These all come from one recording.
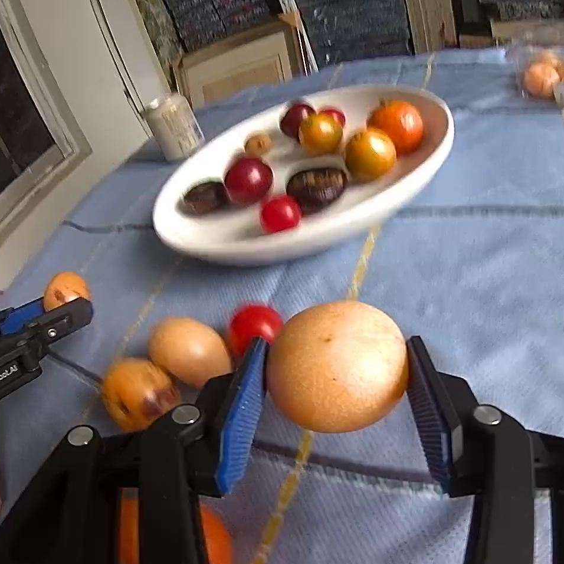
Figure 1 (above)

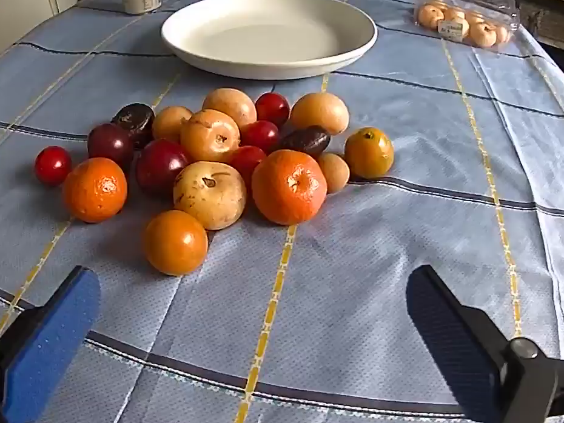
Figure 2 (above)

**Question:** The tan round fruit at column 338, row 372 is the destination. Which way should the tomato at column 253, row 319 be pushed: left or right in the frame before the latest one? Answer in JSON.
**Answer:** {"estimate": "right"}

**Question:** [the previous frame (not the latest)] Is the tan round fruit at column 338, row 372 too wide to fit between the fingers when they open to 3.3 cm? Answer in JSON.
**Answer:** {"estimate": true}

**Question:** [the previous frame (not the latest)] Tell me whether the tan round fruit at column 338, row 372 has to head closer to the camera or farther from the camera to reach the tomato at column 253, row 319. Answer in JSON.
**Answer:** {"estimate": "farther"}

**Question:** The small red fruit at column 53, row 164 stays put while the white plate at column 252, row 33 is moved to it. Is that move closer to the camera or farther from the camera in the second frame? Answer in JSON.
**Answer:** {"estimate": "closer"}

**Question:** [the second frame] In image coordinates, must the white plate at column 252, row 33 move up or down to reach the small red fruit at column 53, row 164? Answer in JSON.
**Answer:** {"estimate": "down"}

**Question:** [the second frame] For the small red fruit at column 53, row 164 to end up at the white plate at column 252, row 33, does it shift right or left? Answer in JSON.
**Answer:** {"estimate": "right"}

